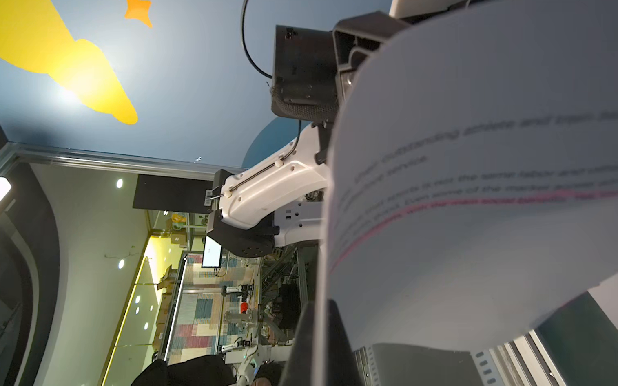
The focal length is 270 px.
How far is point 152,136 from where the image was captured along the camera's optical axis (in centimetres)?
70.3

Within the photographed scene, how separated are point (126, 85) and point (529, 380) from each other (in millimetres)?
867

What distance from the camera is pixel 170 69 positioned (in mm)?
579

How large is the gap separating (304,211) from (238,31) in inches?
14.50

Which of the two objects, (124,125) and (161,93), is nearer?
(161,93)

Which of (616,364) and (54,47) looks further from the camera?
(54,47)

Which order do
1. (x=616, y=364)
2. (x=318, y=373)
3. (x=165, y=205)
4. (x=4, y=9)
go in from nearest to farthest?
(x=318, y=373), (x=616, y=364), (x=4, y=9), (x=165, y=205)

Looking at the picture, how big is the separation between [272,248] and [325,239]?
0.373 metres

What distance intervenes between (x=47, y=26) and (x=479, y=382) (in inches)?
37.82

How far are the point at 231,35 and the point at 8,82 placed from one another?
1.581 feet

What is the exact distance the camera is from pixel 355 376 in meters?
0.069

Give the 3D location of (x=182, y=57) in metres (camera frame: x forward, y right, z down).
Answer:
(0.562, -0.266, -0.269)

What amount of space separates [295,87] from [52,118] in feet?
2.386

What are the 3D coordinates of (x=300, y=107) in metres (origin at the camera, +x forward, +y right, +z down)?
(0.239, -0.007, -0.072)

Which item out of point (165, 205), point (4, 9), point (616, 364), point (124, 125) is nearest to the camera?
point (616, 364)

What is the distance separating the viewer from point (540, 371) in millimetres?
381

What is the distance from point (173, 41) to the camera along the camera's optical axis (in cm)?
53.8

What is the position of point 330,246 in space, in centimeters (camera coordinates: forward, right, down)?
(9.1, 0.7, 1.6)

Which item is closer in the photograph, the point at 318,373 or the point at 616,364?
the point at 318,373

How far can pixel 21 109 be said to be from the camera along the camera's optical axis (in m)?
0.620

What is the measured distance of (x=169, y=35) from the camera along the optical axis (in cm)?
52.9

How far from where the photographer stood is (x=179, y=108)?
25.58 inches

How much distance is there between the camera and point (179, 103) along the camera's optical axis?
64.0 centimetres
